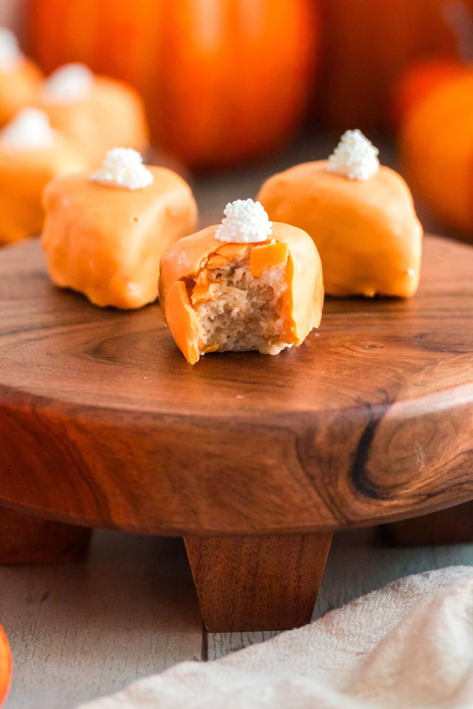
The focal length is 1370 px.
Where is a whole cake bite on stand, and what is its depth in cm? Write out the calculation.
Position in the image: (352, 218)
Endpoints: (304, 163), (413, 292)
Size in the image = sqrt((413 - 304)^2 + (292 - 163)^2) = 169 px
Real size ≈ 4.2 cm
Distance = focal length * real size / size in the image = 1370 * 4.2 / 169 = 34.0 cm
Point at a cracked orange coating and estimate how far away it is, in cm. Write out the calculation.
Position in the image: (266, 255)
Endpoints: (160, 288), (321, 274)
Size in the image = sqrt((321 - 160)^2 + (288 - 274)^2) = 162 px
Real size ≈ 3.6 cm
Distance = focal length * real size / size in the image = 1370 * 3.6 / 162 = 30.4 cm
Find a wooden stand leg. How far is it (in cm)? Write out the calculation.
Position in the image: (258, 579)
Endpoints: (196, 586), (322, 573)
Size in the image = sqrt((322 - 196)^2 + (586 - 573)^2) = 127 px
Real size ≈ 2.8 cm
Distance = focal length * real size / size in the image = 1370 * 2.8 / 127 = 30.2 cm
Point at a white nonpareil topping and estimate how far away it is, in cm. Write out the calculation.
Position in the image: (123, 170)
Endpoints: (94, 172), (152, 173)
Size in the image = sqrt((152 - 94)^2 + (173 - 172)^2) = 58 px
Real size ≈ 1.4 cm
Distance = focal length * real size / size in the image = 1370 * 1.4 / 58 = 33.1 cm
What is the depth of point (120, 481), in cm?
28.1
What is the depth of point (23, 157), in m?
0.420
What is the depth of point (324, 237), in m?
0.337
